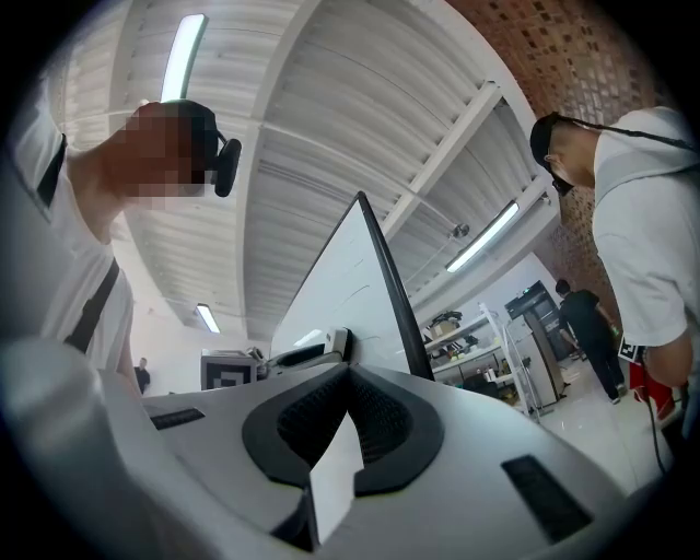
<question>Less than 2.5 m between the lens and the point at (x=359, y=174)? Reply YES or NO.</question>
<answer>YES</answer>
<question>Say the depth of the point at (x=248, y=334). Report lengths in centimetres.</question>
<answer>380.7 cm</answer>
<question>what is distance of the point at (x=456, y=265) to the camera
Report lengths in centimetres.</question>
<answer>217.5 cm</answer>
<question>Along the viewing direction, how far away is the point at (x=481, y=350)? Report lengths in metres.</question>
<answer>2.040 m</answer>
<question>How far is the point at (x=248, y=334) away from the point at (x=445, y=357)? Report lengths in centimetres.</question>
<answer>463.3 cm</answer>
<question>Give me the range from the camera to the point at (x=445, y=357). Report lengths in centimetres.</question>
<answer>286.2 cm</answer>
